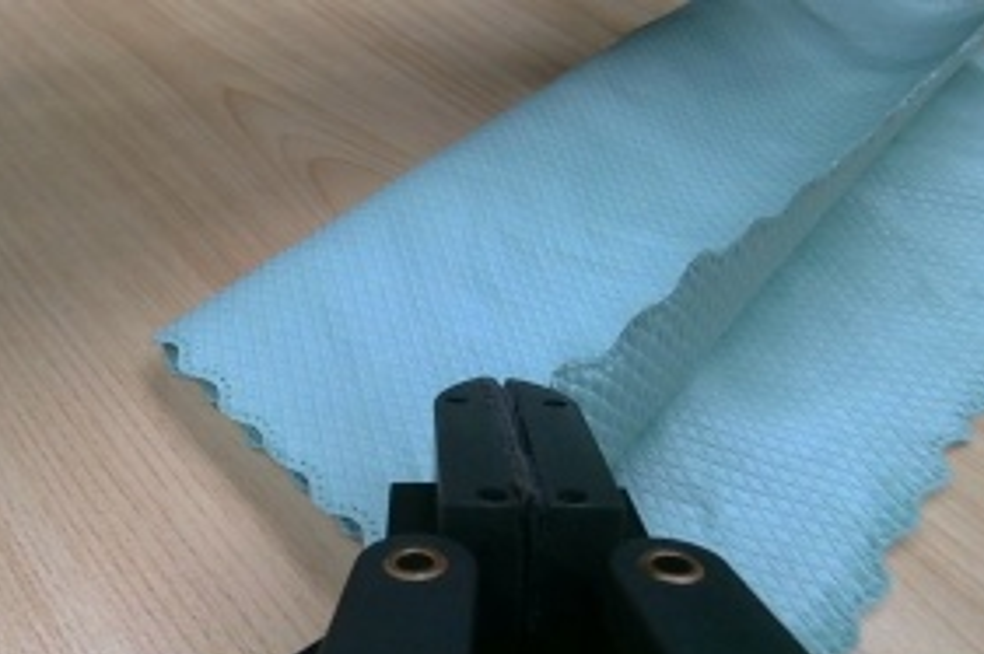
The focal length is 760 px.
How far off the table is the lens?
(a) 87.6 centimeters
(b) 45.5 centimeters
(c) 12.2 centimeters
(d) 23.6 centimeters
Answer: c
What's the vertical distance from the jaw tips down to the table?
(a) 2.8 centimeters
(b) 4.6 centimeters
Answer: a
